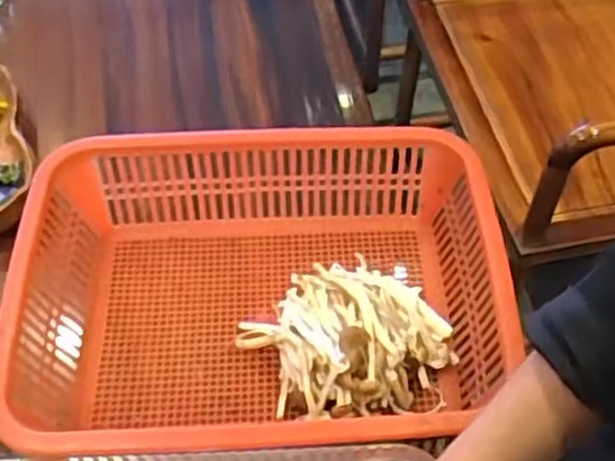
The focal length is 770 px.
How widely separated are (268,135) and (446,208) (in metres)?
0.170

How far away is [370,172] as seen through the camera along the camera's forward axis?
0.693 metres

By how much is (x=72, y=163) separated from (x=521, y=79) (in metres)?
0.857

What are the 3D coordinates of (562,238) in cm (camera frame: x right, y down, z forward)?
(36.4, 1.2, 108.0)

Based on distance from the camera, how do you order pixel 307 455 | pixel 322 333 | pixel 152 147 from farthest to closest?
pixel 152 147 > pixel 322 333 > pixel 307 455

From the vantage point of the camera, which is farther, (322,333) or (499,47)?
(499,47)

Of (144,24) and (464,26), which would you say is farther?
(464,26)

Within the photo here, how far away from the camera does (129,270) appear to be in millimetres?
699

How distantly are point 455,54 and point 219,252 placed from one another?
760 mm

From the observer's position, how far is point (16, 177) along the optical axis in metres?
0.735

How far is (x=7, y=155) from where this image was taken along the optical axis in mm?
772

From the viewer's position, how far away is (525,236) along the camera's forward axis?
1062mm

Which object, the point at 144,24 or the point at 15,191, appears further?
the point at 144,24

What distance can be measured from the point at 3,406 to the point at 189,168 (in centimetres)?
25.5

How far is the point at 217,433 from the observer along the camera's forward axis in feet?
1.659

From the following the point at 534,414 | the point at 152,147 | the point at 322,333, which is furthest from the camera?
the point at 152,147

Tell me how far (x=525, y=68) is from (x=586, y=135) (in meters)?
0.413

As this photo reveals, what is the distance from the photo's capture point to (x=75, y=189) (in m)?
0.681

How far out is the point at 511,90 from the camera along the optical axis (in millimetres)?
1272

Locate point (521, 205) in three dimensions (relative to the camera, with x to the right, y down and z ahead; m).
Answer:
(0.313, -0.037, 1.110)

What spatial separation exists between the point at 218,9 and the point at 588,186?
60.4cm

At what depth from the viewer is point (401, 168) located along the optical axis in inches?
27.07

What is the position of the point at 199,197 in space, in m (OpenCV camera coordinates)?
(-0.097, -0.030, 0.703)
